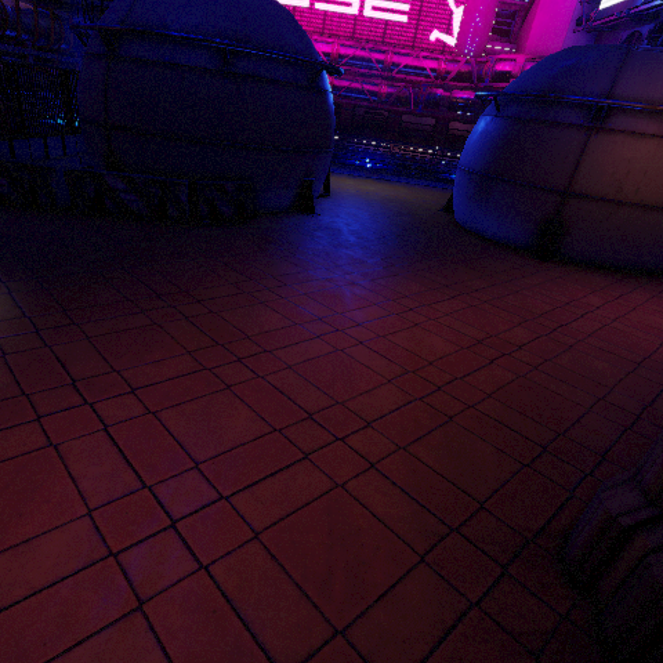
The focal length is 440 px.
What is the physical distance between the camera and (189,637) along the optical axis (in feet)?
8.02

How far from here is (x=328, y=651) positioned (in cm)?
252

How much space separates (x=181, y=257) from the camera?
27.6ft

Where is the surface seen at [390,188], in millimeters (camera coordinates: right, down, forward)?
(2623, -6480, 21053)

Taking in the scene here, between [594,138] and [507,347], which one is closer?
[507,347]

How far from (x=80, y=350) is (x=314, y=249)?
616cm

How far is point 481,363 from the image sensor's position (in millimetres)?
6302

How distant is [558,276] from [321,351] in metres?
7.87

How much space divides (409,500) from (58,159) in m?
15.3

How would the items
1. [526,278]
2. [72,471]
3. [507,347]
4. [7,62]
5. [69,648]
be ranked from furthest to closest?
[7,62] → [526,278] → [507,347] → [72,471] → [69,648]

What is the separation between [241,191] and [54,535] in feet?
32.6

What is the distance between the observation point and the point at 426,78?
46171mm

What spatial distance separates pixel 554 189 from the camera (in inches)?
480

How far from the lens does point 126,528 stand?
119 inches

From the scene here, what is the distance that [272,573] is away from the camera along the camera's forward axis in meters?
2.90

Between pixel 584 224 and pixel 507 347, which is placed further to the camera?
pixel 584 224

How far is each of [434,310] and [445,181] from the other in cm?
2155

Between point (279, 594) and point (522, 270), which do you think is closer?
point (279, 594)

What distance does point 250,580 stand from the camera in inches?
111

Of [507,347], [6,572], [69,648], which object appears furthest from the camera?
[507,347]

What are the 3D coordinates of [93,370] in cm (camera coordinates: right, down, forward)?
(-262, 44, 469)

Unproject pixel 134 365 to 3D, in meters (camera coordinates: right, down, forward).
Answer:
(-2.26, 0.39, 4.91)

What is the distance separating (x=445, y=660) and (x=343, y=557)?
882 mm
